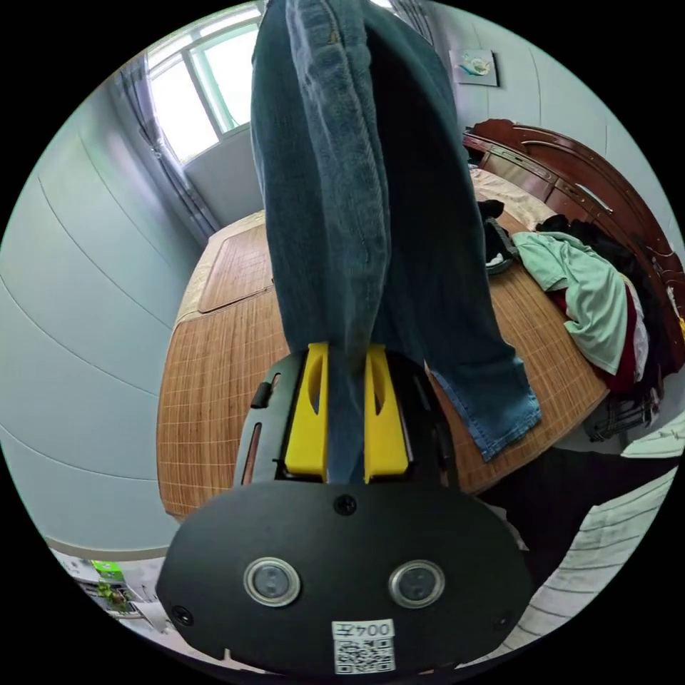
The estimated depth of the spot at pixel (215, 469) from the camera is 0.64 meters.
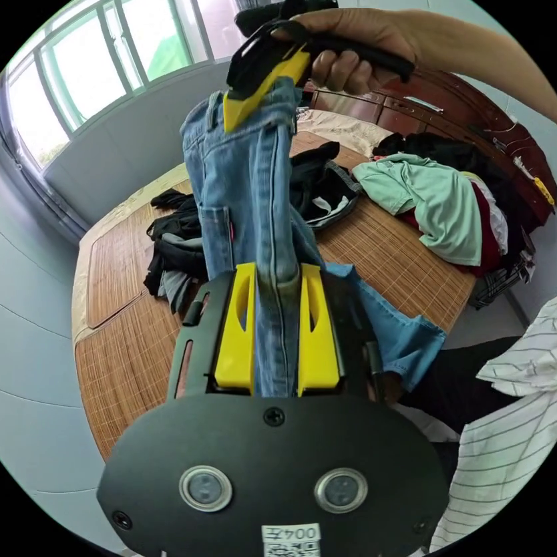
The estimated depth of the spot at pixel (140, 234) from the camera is 1.13 meters.
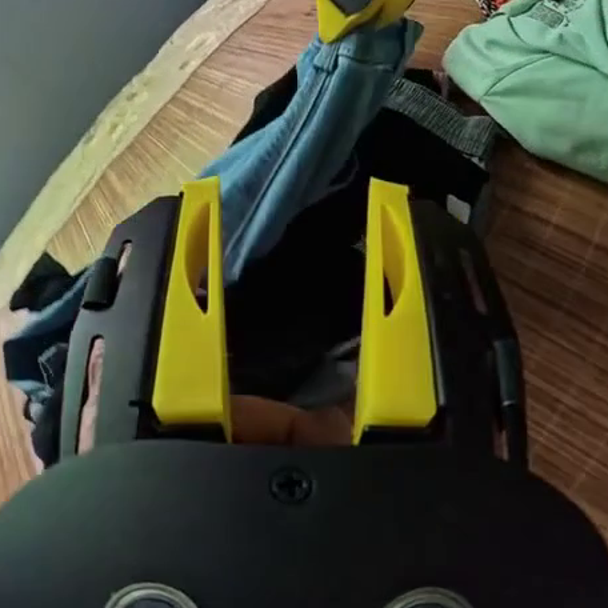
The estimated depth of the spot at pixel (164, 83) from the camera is 1.38 meters.
